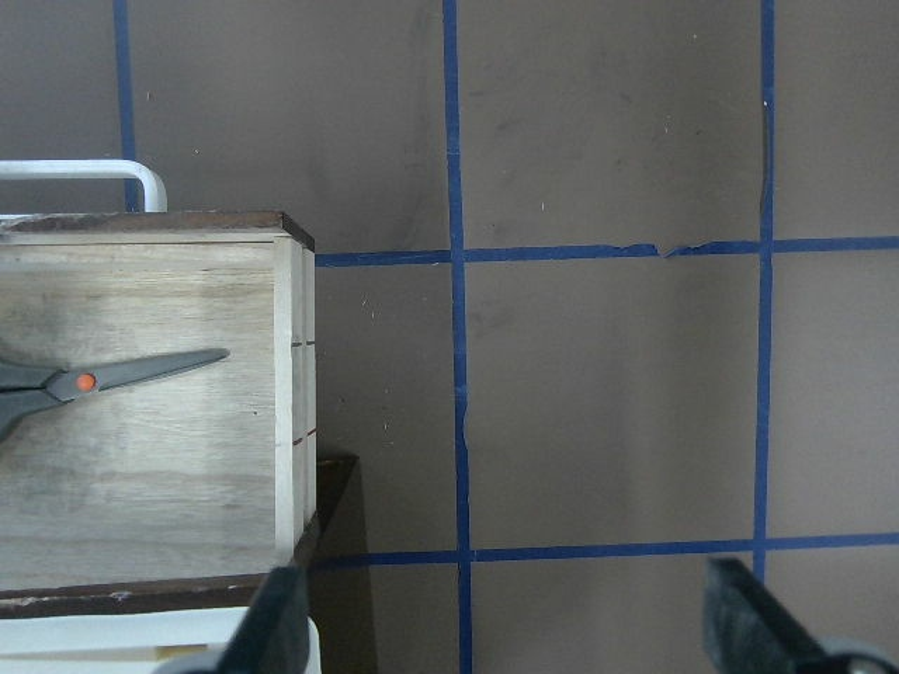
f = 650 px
[request] Quick one: in the hand's frame, is the handle at [38, 169] up or down from the tool line, and how far (centimetres)?
[reply] up by 12.9
[request] Figure out the three-component gripper-frame offset to the scissors at [30, 389]. Report lengths in centimetres.
[reply] left by 25.8; up by 0.6; forward by 21.5
[request] The handle at [38, 169] is on the left or the right of the end effector?
[reply] left
[request] Looking at this photo, what's the depth of the handle at [38, 169] (centimetres)?
[reply] 34.8
